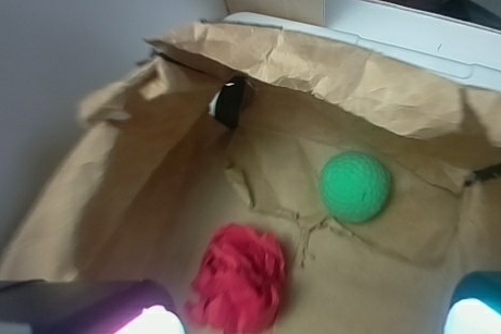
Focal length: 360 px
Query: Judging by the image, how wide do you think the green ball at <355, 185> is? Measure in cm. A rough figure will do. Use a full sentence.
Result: The span of the green ball at <355, 185> from edge to edge is 4 cm.
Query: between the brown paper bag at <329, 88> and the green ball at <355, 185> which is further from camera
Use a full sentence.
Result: Between the brown paper bag at <329, 88> and the green ball at <355, 185>, the one lying at greater depth is the green ball.
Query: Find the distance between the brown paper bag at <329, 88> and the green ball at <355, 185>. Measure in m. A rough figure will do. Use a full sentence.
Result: distance from the brown paper bag at <329, 88> to the green ball at <355, 185> is roughly 0.08 m
